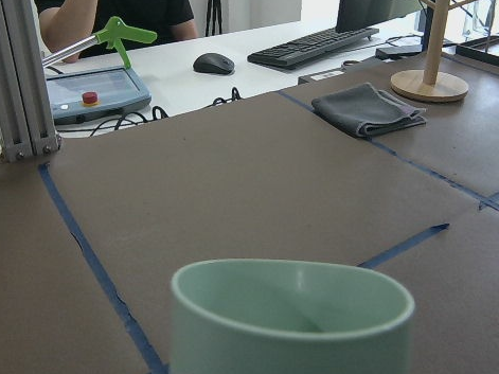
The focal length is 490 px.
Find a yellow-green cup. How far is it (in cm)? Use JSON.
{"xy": [227, 300], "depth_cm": 16.7}
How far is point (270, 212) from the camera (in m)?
0.527
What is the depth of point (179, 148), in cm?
65.8
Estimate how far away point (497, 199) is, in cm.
55.0
